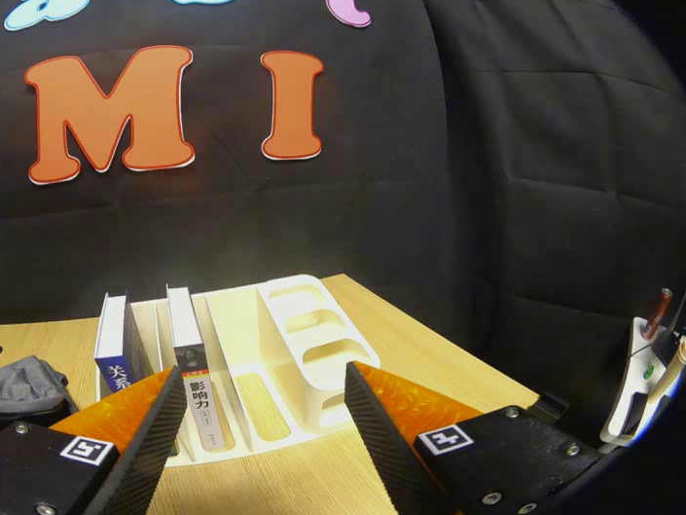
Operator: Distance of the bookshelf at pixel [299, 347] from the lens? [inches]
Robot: 15.1
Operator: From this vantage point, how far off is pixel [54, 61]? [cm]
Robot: 27.2
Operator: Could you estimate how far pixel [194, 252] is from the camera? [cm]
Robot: 63.2
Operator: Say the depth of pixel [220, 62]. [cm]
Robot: 47.4
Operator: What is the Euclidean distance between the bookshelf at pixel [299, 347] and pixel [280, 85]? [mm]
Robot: 581
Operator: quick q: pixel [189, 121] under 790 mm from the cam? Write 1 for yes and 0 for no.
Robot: 1
